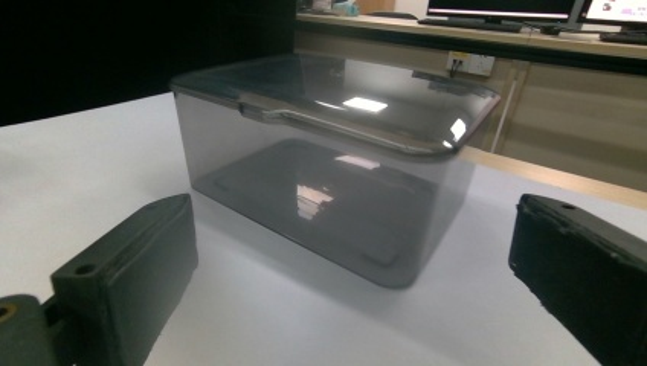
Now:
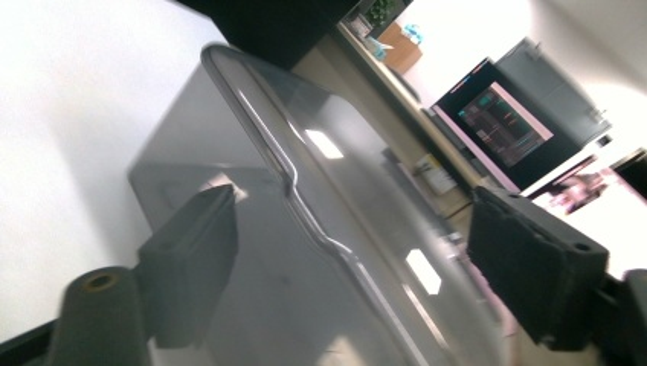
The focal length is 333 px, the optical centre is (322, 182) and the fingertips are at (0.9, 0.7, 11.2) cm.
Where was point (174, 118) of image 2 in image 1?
[187, 135]
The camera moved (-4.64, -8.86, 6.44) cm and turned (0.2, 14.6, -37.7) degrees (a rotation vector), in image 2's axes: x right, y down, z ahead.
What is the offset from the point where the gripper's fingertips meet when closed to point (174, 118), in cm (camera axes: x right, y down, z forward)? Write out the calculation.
Match in image 1: (187, 135)
Lens distortion: small
Without the rotation = (187, 135) rotated by (-0.2, -14.6, 37.7) degrees = (150, 19)
Shift in y = 19 − 118 = -99 px
Pixels from centre = 19 − 182 = -163 px
Depth = (focal length × move down − pixels from centre × move ahead) / shift = (333 × (-8.86) − (-163) × 6.44) / (-99) = (-2950.38 − (-1049.72)) / (-99) = -1900.66 / (-99) = 19.2 cm
Right of the camera = (x − centre x) × depth / focal length = (174 − 322) × 19.2 / 333 = -8.5 cm
Down from the camera = (y − centre y) × depth / focal length = (118 − 182) × 19.2 / 333 = -3.7 cm
Offset = (right, down, depth) − fingertips = (-8.5, -3.7, 19.2) − (0.9, 0.7, 11.2) = (-9.4, -4.4, 8.0) cm
Is that point where the fingertips would close? no
